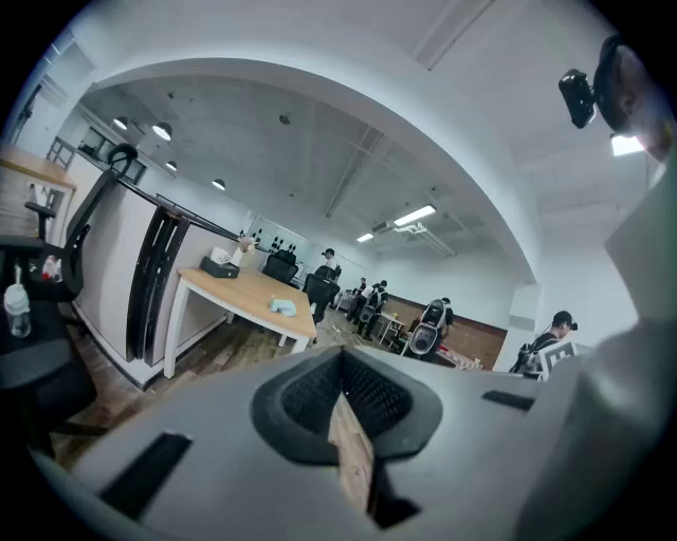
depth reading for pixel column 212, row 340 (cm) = 120
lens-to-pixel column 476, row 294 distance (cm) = 241
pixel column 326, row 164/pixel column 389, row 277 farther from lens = pixel column 389, row 277
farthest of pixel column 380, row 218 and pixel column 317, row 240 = pixel column 317, row 240
